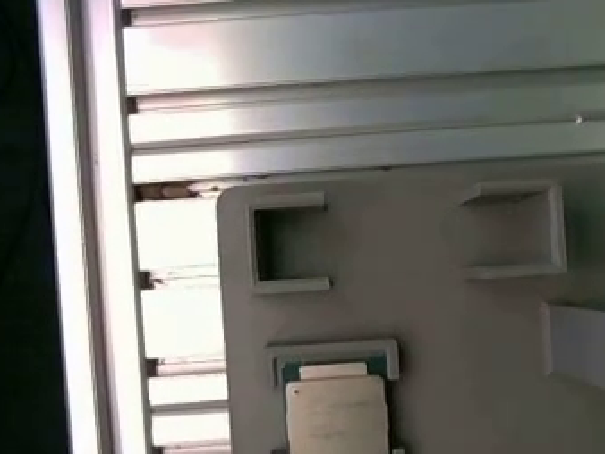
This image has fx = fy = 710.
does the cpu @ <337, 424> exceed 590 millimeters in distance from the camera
No

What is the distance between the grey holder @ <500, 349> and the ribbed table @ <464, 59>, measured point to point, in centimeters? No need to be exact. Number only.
13

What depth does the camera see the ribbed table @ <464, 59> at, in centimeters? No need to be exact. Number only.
32

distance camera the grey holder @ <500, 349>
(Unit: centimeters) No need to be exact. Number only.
31

